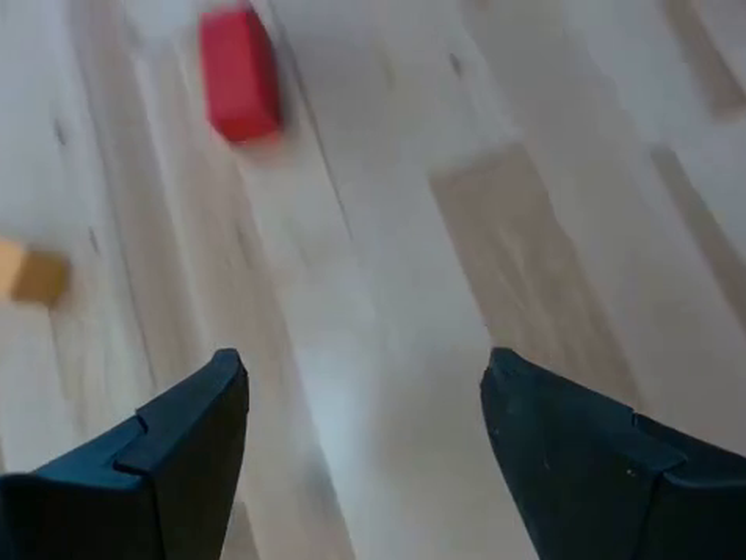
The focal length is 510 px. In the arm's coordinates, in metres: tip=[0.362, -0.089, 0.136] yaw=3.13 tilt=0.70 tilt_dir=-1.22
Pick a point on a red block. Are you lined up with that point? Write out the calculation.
Red block: pixel (240, 94)
Going straight down, the gripper lands at: (422, 409)
Offset right in the picture ≈ -0.072 m
Offset up in the picture ≈ 0.145 m
Picture right, in the arm's axes = (cos(yaw), sin(yaw)) = (cos(3.13), sin(3.13)) = (-1.000, 0.012)
Picture up, in the arm's axes = (-sin(yaw), cos(yaw)) = (-0.012, -1.000)
Move = offset right × picture right + offset up × picture up = -0.072 × (-1.000, 0.012) + 0.145 × (-0.012, -1.000) = (0.070, -0.146) m
Goal = tip + move = (0.362, -0.089) + (0.070, -0.146) = (0.432, -0.235) m
Length of the move = √(0.070² + (-0.146)²) = 0.162 m
Lined up (within 0.02 m)? 0.162 ≥ 0.02, so no
